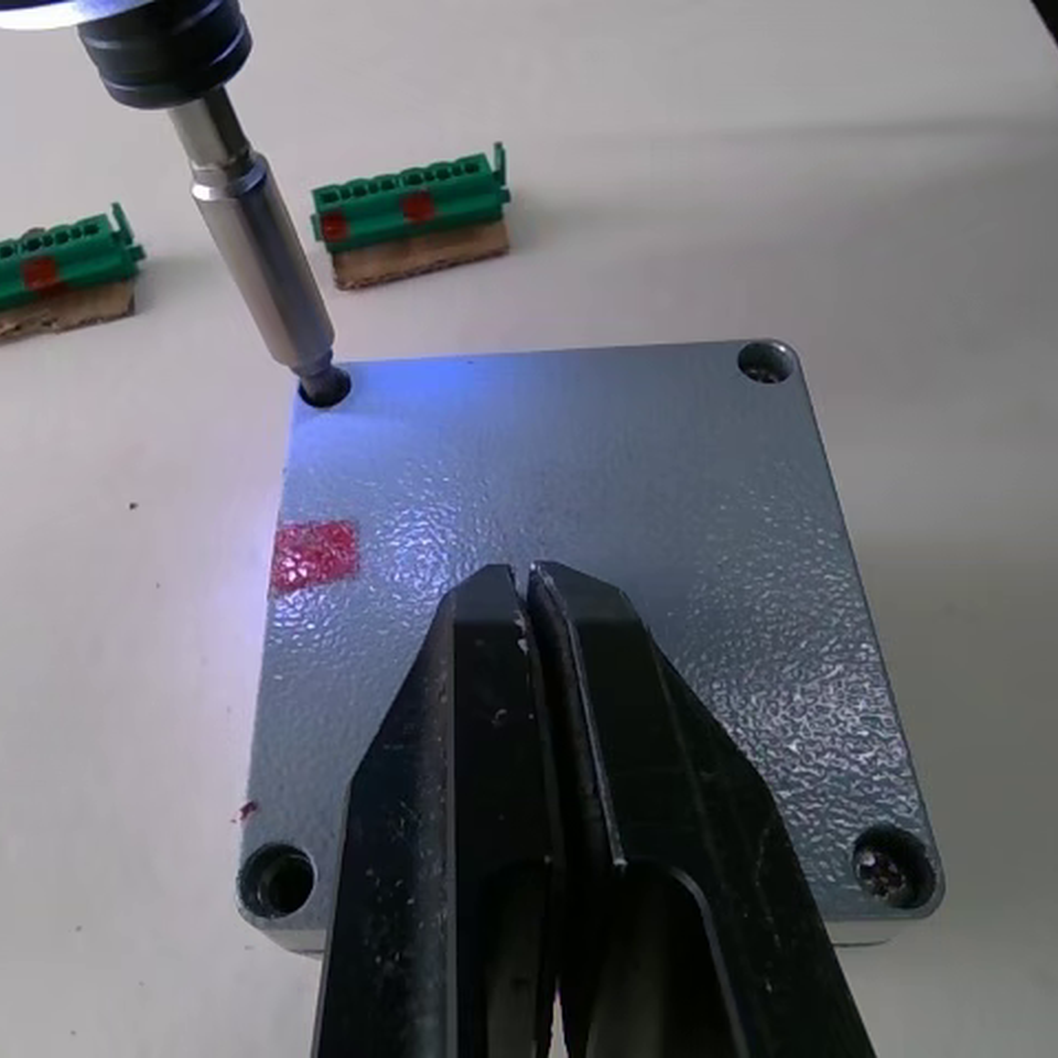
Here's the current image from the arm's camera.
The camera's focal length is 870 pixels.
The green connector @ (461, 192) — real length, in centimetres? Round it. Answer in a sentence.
Physically, the green connector @ (461, 192) is about 5 cm in length.
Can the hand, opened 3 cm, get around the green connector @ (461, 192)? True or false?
True.
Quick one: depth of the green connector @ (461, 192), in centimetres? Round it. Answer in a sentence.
The range from the camera to the green connector @ (461, 192) is 21 cm.
